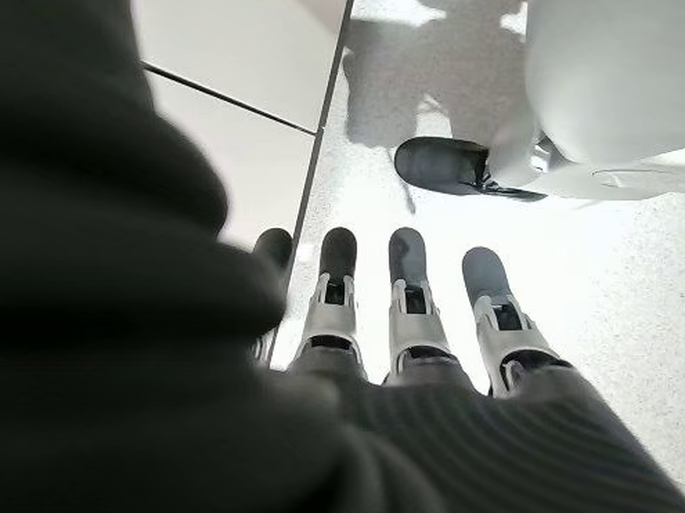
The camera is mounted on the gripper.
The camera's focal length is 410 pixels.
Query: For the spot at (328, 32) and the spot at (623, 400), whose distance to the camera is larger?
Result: The spot at (623, 400)
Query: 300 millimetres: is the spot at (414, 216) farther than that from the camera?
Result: Yes
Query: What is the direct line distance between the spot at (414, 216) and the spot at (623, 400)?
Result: 339 millimetres
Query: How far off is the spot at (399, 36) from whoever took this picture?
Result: 512 millimetres
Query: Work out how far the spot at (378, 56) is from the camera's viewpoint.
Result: 519 millimetres
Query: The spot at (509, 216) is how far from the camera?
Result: 528 millimetres
